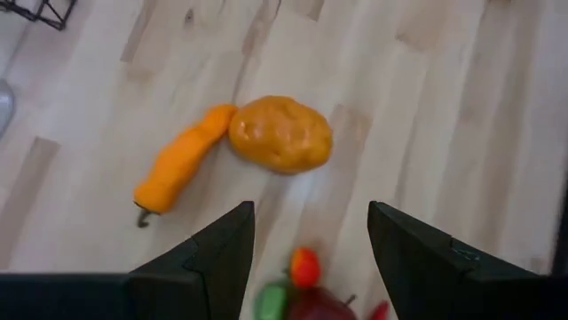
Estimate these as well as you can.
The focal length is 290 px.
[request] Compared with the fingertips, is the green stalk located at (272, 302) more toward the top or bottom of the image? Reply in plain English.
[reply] The green stalk located at (272, 302) is closer to the bottom edge than the fingertips.
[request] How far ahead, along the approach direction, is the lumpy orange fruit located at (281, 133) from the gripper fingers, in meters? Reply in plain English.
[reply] The gripper's remaining advance to be level with the lumpy orange fruit located at (281, 133) is 0.135 meters.
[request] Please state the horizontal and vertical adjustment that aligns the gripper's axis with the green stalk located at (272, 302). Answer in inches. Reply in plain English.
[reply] The sideways and vertical offset from the gripper's axis to the green stalk located at (272, 302) is 0.9 inches left and 5.8 inches down.
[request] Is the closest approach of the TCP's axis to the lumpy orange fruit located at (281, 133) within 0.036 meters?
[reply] yes
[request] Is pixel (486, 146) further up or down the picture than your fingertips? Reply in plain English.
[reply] In the picture, pixel (486, 146) appears further up.
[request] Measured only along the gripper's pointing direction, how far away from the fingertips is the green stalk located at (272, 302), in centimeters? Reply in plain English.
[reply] Depth-wise, along the approach, the green stalk located at (272, 302) lies in front of the fingers by 9.9 centimeters.
